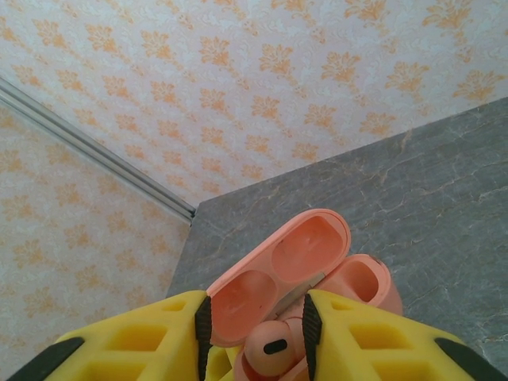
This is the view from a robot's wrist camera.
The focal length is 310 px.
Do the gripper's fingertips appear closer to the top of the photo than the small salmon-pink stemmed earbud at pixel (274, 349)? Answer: yes
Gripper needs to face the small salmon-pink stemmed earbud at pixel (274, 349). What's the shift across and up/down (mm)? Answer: 5 mm to the right, 17 mm down
